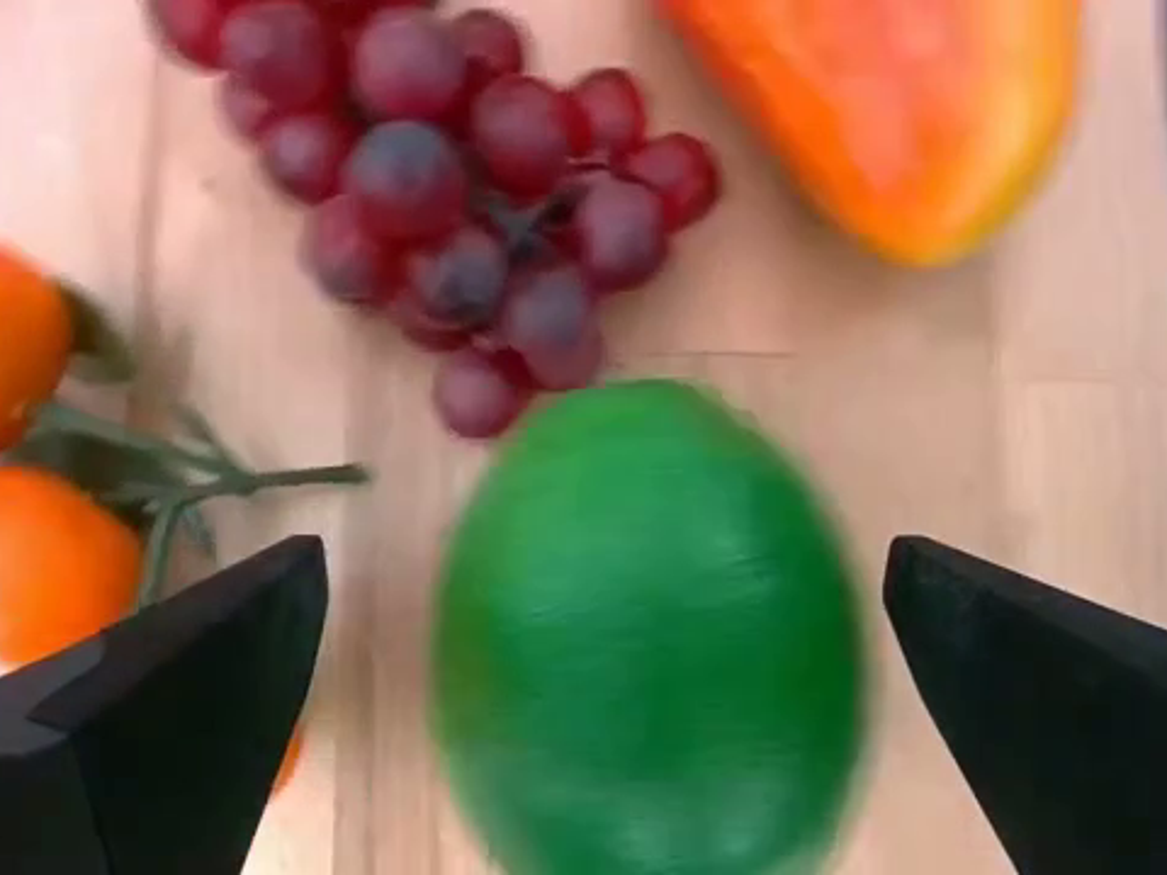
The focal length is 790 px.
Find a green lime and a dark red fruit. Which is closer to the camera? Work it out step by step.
Green lime: pixel (650, 657), depth ≈ 10.4 cm
Dark red fruit: pixel (669, 166), depth ≈ 14.4 cm
Comparison: 10.4 < 14.4
Closer to the camera: green lime
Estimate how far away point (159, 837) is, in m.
0.070
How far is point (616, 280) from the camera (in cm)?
14.0
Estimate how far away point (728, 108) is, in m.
0.176
